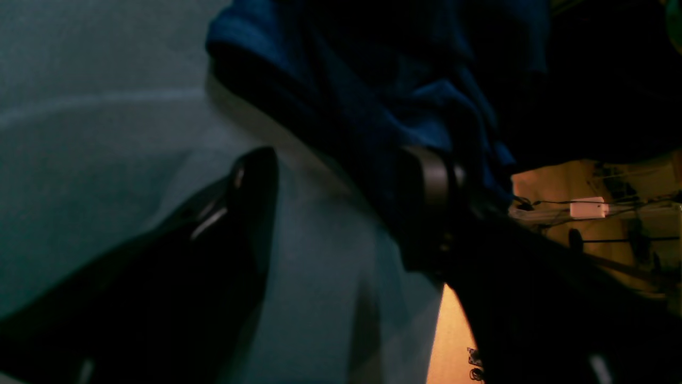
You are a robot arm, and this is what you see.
point (x=354, y=337) further from lens than point (x=130, y=198)
True or false?
Answer:
true
Check which of point (x=273, y=145) and point (x=42, y=55) is farther from the camera.
Answer:
point (x=273, y=145)
Along the viewing direction, how far away is point (x=63, y=20)? Answer in millimeters. Digits only.
Answer:
84
depth of point (x=105, y=158)
Answer in millimeters. Digits only.
Answer:
87
how far away is point (x=63, y=20) from point (x=273, y=145)
Answer in millimeters. Digits only.
Answer:
72
Estimate depth: point (x=42, y=97). Answer in millimeters. Digits only.
Answer:
80
What's the straight distance from point (x=42, y=97) over to point (x=42, y=55)? Answer in millimeters. Digits only.
Answer:
12
